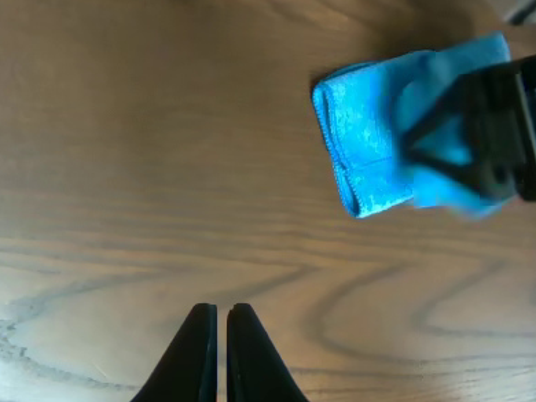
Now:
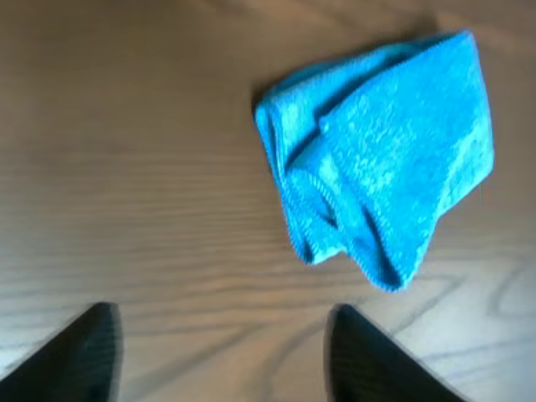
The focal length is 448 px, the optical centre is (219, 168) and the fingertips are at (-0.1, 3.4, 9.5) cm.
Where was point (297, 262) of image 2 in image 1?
[346, 219]
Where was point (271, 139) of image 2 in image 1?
[325, 115]
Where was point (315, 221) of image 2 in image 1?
[367, 178]
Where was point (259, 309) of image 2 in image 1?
[313, 254]
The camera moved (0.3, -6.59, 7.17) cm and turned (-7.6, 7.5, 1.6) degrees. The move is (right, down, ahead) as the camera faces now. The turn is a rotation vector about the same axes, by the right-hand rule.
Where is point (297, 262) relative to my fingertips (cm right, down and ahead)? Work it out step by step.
Same point in image 1: (346, 219)
Lens distortion: small
With the camera's turn undone = (346, 219) rotated by (7.6, -7.5, -1.6) degrees = (284, 156)
Shift in y = 156 − 262 = -106 px
Pixels from centre = 156 − 168 = -12 px
Depth = (focal length × move down − pixels from centre × move ahead) / shift = (448 × (-6.59) − (-12) × 7.17) / (-106) = (-2952.32 − (-86.04)) / (-106) = -2866.28 / (-106) = 27.0 cm
Right of the camera = (x − centre x) × depth / focal length = (297 − 219) × 27.0 / 448 = 4.7 cm
Down from the camera = (y − centre y) × depth / focal length = (262 − 168) × 27.0 / 448 = 5.7 cm
From the fingertips = (right, down, depth) − fingertips = (4.7, 5.7, 27.0) − (-0.1, 3.4, 9.5) = (4.8, 2.3, 17.5) cm
If I closed now, would that point be between the fingertips? no
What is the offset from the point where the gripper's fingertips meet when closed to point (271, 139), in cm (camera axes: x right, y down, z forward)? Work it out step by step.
Same point in image 1: (325, 115)
Lens distortion: small
With the camera's turn undone = (325, 115) rotated by (7.6, -7.5, -1.6) degrees = (264, 53)
Shift in y = 53 − 139 = -86 px
Pixels from centre = 53 − 168 = -115 px
Depth = (focal length × move down − pixels from centre × move ahead) / shift = (448 × (-6.59) − (-115) × 7.17) / (-86) = (-2952.32 − (-824.55)) / (-86) = -2127.77 / (-86) = 24.7 cm
Right of the camera = (x − centre x) × depth / focal length = (271 − 219) × 24.7 / 448 = 2.9 cm
Down from the camera = (y − centre y) × depth / focal length = (139 − 168) × 24.7 / 448 = -1.6 cm
From the fingertips = (right, down, depth) − fingertips = (2.9, -1.6, 24.7) − (-0.1, 3.4, 9.5) = (3.0, -5.0, 15.2) cm
If I closed now, would that point be between the fingertips? no
